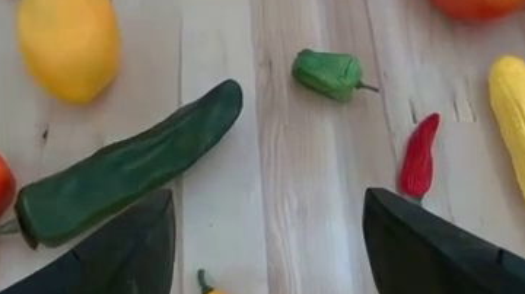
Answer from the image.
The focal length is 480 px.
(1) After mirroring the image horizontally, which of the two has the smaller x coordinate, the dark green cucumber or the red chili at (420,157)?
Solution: the red chili
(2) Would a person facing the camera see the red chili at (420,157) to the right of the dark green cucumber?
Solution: no
